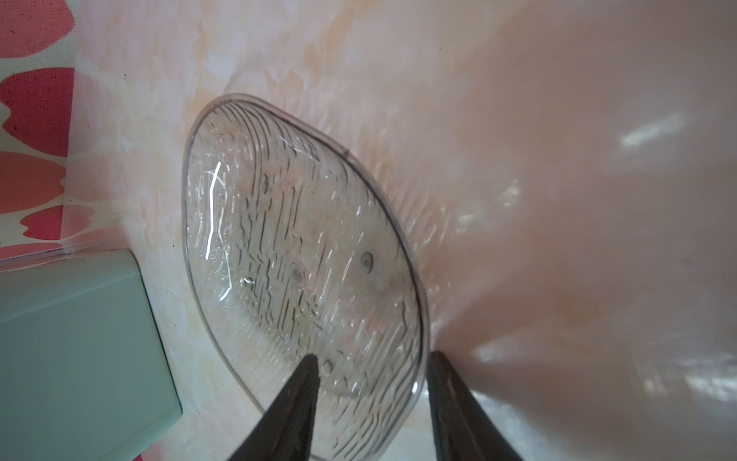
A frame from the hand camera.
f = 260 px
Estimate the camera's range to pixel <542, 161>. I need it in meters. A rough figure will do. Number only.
0.07
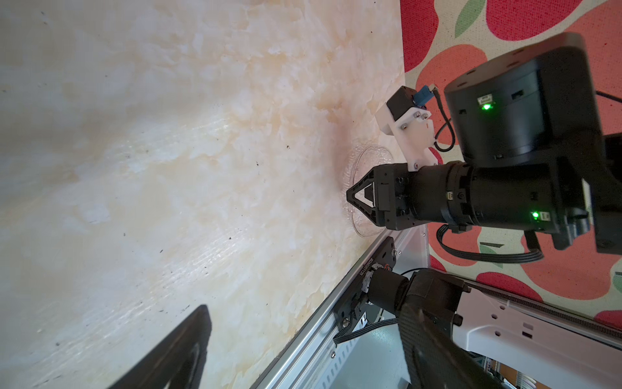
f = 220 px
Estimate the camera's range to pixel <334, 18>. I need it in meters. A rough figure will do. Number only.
0.29
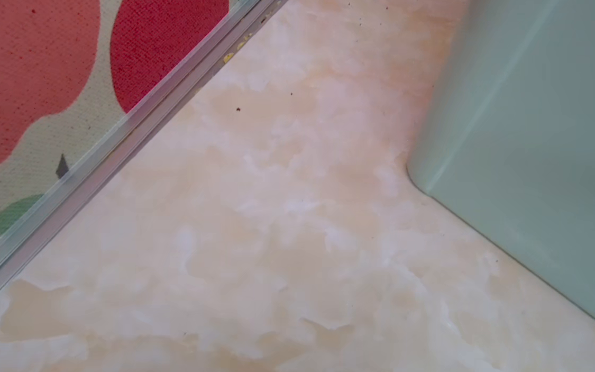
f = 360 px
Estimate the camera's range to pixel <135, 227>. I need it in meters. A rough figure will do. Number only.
0.21
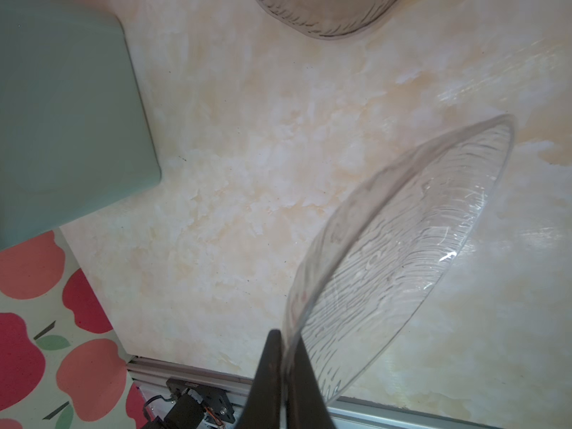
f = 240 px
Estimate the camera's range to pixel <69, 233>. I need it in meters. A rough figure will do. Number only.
0.57
